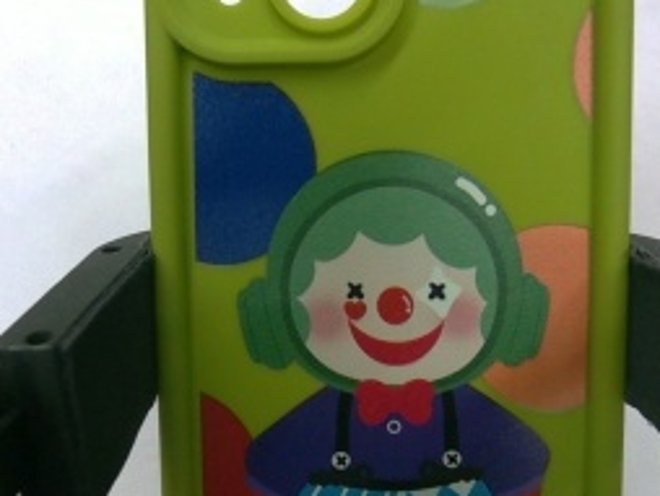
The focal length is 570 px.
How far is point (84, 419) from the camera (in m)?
0.065
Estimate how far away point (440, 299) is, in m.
0.080
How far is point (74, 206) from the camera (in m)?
0.195
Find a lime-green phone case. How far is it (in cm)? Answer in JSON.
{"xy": [388, 48], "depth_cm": 7.8}
